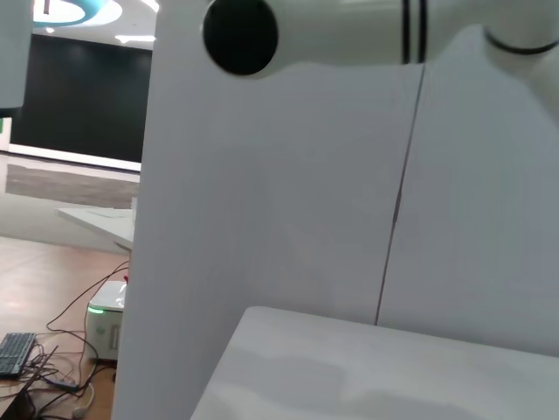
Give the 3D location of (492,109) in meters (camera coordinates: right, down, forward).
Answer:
(0.281, -0.138, 0.725)

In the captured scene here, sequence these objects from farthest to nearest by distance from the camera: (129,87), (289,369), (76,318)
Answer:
(129,87) → (76,318) → (289,369)

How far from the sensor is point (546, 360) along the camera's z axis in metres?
0.740

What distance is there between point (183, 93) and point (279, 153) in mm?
151

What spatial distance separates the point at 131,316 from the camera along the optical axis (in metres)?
0.760

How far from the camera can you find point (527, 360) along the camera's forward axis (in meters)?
0.724

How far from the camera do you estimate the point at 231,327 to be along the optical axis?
76.3 cm

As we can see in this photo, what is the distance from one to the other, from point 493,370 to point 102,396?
132.5 centimetres

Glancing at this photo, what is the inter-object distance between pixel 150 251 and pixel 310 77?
328 mm

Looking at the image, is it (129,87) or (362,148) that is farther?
(129,87)

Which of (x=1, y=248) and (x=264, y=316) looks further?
(x=1, y=248)

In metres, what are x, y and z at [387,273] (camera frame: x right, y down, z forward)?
(0.145, 0.089, 0.754)

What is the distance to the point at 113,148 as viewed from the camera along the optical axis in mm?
4439

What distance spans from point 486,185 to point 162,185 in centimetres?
45.0

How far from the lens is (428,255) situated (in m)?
0.752

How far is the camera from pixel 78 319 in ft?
6.880

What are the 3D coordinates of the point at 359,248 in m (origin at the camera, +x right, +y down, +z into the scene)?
(0.105, 0.053, 0.750)

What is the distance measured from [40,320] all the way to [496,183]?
183.6cm

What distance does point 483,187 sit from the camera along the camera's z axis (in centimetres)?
74.3

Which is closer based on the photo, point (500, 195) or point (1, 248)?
point (500, 195)

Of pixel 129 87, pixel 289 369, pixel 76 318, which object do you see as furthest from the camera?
pixel 129 87

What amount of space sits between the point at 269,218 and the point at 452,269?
0.889 feet

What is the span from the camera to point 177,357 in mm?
770
